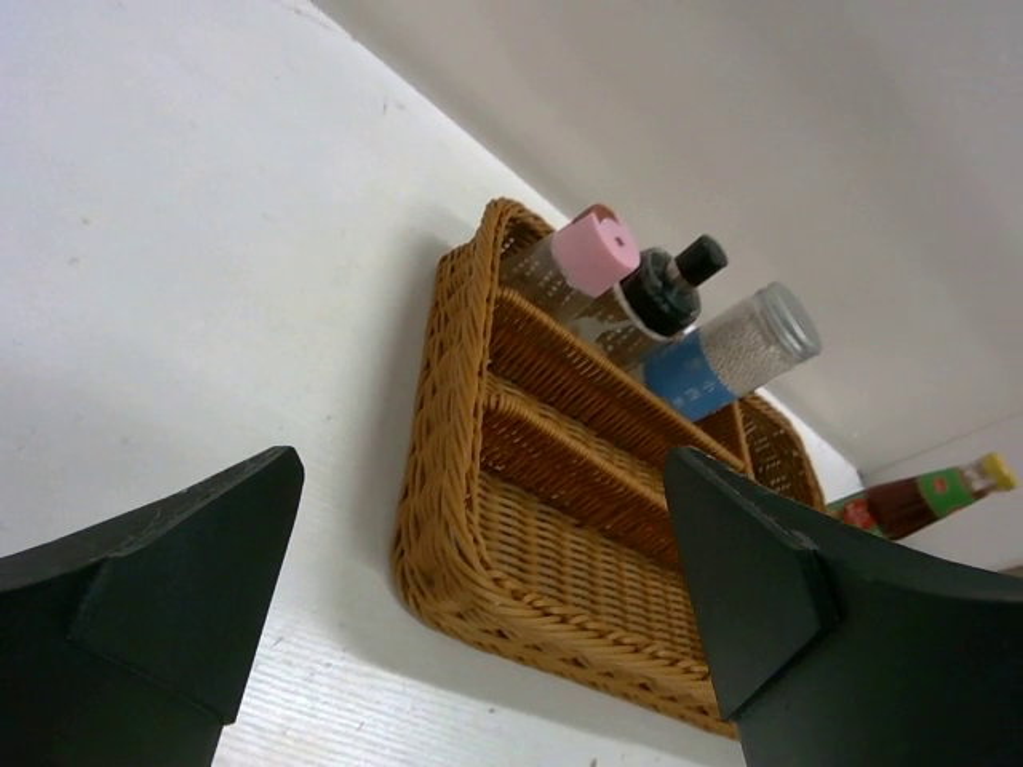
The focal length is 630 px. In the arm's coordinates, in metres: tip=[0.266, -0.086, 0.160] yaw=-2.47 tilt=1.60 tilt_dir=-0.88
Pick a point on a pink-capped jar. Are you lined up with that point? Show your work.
Pink-capped jar: pixel (587, 256)
Where the gripper would land if it went straight down: (226, 632)
Error right in the picture ~ 0.109 m
Error up in the picture ~ 0.216 m
Picture right, in the arm's axes = (cos(yaw), sin(yaw)) = (cos(-2.47), sin(-2.47)) = (-0.783, -0.622)
Picture up, in the arm's axes = (-sin(yaw), cos(yaw)) = (0.622, -0.783)
Move = error right * picture right + error up * picture up = 0.109 * (-0.783, -0.622) + 0.216 * (0.622, -0.783) = (0.049, -0.237) m
New position = tip + move = (0.266, -0.086) + (0.049, -0.237) = (0.315, -0.323) m
Length of the move = sqrt(0.049**2 + (-0.237)**2) = 0.242 m
Lined up (within 0.02 m)? 0.242 >= 0.02, so no
